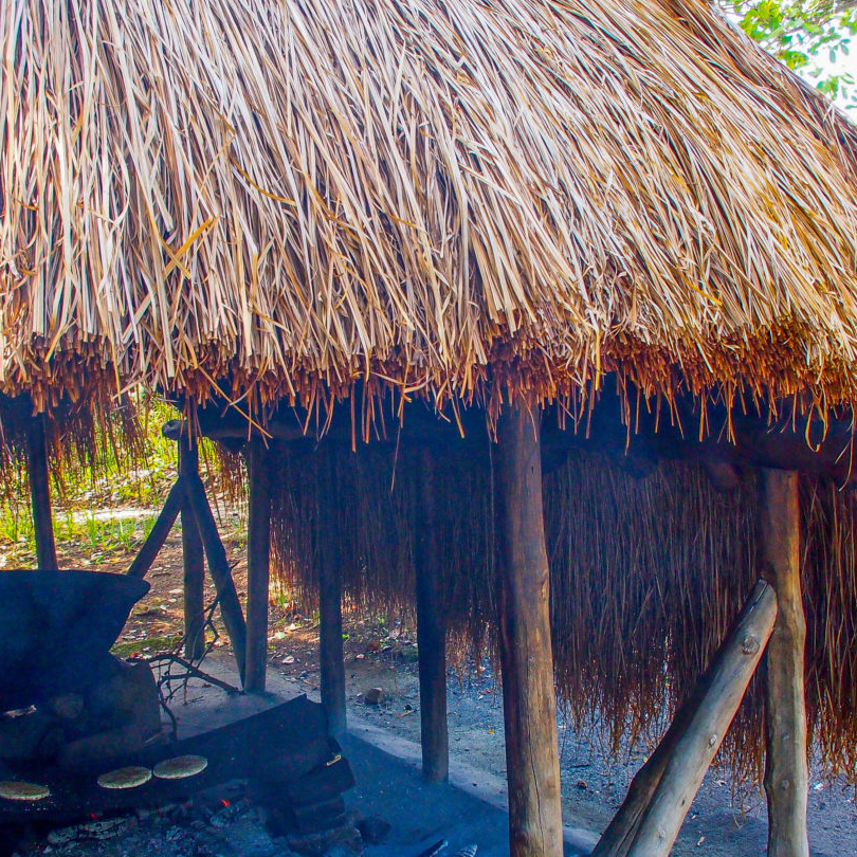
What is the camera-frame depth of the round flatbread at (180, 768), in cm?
289.8
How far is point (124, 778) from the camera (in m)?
2.814
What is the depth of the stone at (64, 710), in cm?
302.1
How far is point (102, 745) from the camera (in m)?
2.971
